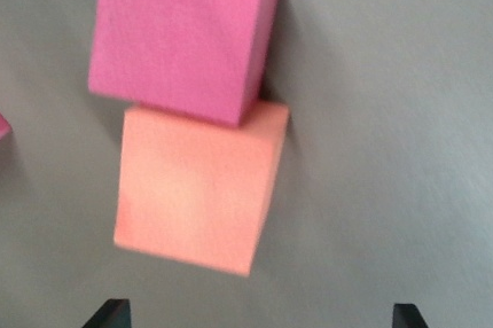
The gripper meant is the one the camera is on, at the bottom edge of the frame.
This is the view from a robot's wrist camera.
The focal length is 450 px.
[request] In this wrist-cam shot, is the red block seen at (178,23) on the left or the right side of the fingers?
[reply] left
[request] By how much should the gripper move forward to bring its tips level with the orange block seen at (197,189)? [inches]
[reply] 0.7 inches
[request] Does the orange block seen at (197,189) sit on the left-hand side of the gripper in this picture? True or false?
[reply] true
